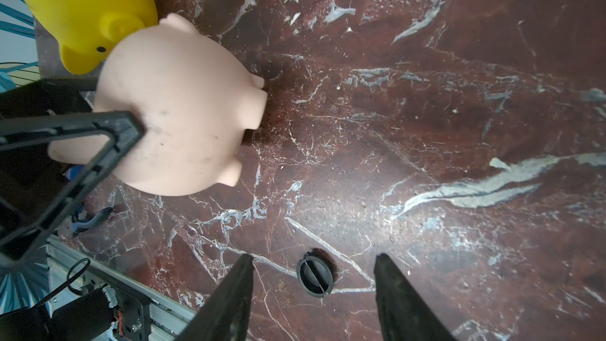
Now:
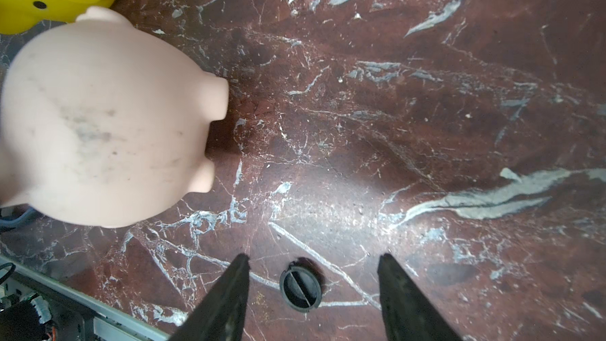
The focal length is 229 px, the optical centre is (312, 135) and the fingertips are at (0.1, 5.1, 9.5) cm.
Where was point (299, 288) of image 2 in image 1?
[313, 276]
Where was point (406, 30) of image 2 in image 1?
[393, 38]
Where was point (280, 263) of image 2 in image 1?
[297, 253]
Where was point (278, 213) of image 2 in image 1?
[292, 209]
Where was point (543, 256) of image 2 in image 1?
[539, 241]
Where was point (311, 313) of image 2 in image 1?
[326, 298]
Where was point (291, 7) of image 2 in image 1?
[293, 28]
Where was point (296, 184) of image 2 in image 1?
[306, 182]
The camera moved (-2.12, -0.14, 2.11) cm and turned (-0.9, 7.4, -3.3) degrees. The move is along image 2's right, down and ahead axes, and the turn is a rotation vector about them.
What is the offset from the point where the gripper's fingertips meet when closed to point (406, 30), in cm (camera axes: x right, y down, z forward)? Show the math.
Same point in image 1: (393, 38)
Lens distortion: small
Corrected for the turn = (393, 38) rotated by (0.9, -7.4, 3.3) degrees = (367, 41)
Shift in x = 367 - 406 = -39 px
Pixels from centre = 367 - 312 = 55 px
Depth = (focal length * move right - pixels from centre * move ahead) / shift = (229 * (-2.12) - 55 * 2.11) / (-39) = (-485.48 - 116.05) / (-39) = -601.53 / (-39) = 15.4 cm
Right of the camera ≈ 6.4 cm
Down from the camera ≈ -6.6 cm
Offset = (right, down, depth) - fingertips = (6.4, -6.6, 15.4) - (0.1, 5.1, 9.5) = (6.3, -11.7, 5.9) cm
Between the fingers? no
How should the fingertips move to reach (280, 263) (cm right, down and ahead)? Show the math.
Same point in image 1: (297, 253)
Lens distortion: small
Corrected for the turn = (297, 253) rotated by (0.9, -7.4, 3.3) degrees = (260, 249)
Shift in x = 260 - 280 = -20 px
Pixels from centre = 260 - 312 = -52 px
Depth = (focal length * move right - pixels from centre * move ahead) / shift = (229 * (-2.12) - (-52) * 2.11) / (-20) = (-485.48 - (-109.72)) / (-20) = -375.76 / (-20) = 18.8 cm
Right of the camera ≈ -2.6 cm
Down from the camera ≈ 9.8 cm
Offset = (right, down, depth) - fingertips = (-2.6, 9.8, 18.8) - (0.1, 5.1, 9.5) = (-2.7, 4.7, 9.3) cm
Between the fingers? no
